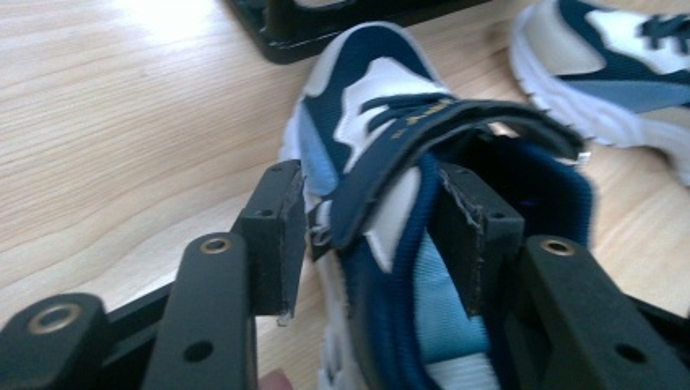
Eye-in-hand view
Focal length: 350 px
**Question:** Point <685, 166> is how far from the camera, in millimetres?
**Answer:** 232 mm.

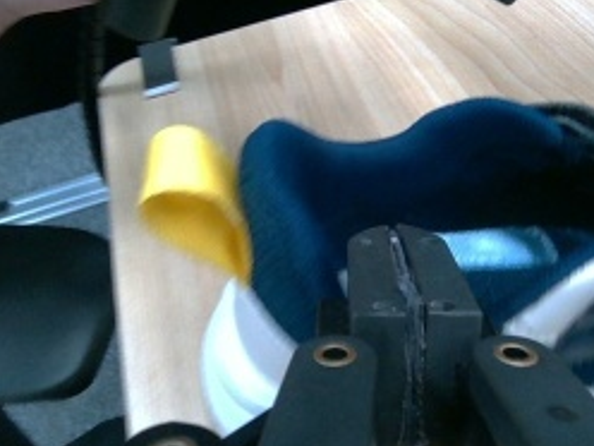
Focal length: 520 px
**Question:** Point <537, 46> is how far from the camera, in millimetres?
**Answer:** 284 mm.

